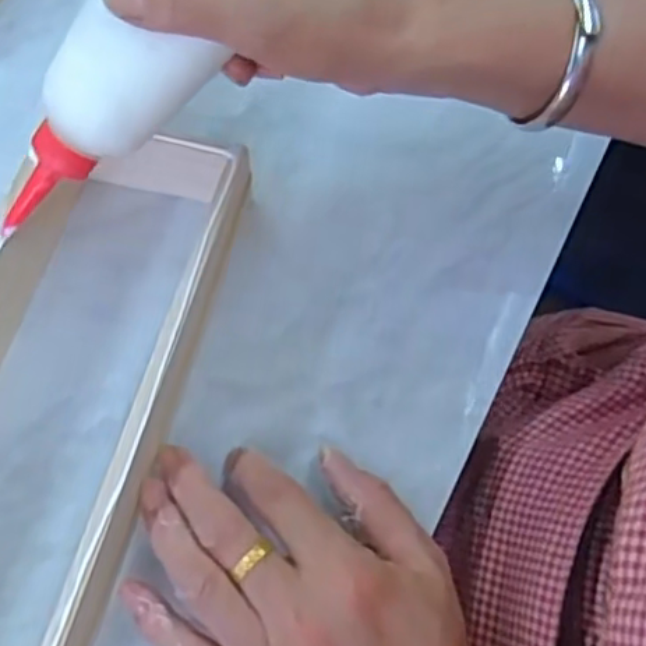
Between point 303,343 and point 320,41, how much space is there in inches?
6.39

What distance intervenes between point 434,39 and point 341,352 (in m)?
0.162

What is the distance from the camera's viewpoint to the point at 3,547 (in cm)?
36.9

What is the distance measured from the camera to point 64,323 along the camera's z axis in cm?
40.0

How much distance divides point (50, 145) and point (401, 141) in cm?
19.7

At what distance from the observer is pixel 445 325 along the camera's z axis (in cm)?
40.9

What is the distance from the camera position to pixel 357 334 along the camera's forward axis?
40.4cm

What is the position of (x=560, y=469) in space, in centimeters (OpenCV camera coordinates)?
(10.8, 6.5, 39.8)

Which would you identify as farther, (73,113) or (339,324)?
(339,324)

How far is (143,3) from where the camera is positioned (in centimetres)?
27.9

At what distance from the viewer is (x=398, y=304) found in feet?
1.346

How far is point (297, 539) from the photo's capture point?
327 mm

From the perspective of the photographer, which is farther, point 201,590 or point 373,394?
point 373,394

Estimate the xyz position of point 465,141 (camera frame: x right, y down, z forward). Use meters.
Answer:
(0.078, -0.100, 0.438)

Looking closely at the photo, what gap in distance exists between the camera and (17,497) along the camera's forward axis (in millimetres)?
376

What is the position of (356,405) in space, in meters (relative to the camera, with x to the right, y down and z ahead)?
(0.015, 0.038, 0.395)

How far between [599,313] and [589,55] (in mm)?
233

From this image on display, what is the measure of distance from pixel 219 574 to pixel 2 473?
5.07 inches

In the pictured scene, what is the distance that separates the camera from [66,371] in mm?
394

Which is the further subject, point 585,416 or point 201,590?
point 585,416

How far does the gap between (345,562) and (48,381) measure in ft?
0.558
